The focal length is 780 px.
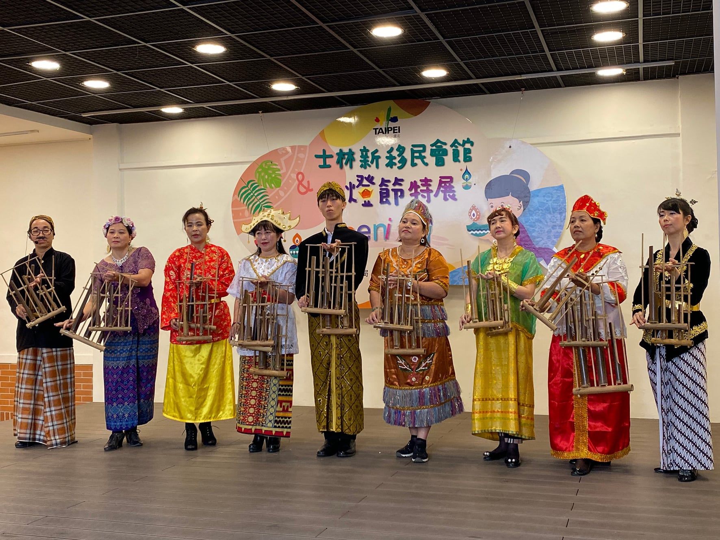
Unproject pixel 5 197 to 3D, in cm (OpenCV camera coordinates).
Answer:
(-384, -78, 840)

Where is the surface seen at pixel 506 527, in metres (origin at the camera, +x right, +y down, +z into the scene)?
(0.65, 1.14, 3.45)

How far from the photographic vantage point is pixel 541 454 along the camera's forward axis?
499cm

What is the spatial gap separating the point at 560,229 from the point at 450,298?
1115mm

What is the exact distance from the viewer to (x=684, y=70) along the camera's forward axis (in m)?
6.09

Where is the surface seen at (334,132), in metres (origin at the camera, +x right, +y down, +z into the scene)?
(-0.23, -1.27, 7.14)

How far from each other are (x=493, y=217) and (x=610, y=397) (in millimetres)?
1250

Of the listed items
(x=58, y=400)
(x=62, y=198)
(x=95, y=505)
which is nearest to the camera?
(x=95, y=505)

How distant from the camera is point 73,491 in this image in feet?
13.8

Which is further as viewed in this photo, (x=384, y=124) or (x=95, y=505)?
(x=384, y=124)

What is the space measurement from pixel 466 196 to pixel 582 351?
105 inches

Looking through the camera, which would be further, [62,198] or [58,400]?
[62,198]

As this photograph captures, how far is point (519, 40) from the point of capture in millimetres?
5363

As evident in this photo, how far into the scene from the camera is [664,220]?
14.1 feet

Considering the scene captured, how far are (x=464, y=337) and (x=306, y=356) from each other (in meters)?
1.49

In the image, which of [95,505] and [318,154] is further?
[318,154]

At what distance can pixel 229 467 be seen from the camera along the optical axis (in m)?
4.72

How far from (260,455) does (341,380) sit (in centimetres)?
75

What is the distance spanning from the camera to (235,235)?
7.49 m

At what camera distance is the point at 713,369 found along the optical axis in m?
6.12

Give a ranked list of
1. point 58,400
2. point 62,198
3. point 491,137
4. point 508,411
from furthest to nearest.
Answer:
point 62,198 → point 491,137 → point 58,400 → point 508,411

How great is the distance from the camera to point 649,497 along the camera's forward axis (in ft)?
12.9

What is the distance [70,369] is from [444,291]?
2.77 meters
